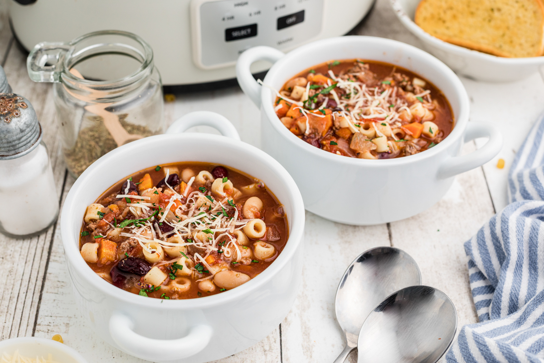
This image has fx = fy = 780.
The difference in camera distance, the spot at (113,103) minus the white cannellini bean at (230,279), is 97 mm.
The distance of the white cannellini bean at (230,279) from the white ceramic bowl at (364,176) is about 104 mm.
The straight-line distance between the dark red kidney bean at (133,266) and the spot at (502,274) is 209 mm.
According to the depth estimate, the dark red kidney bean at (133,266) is 401 mm from the camera.
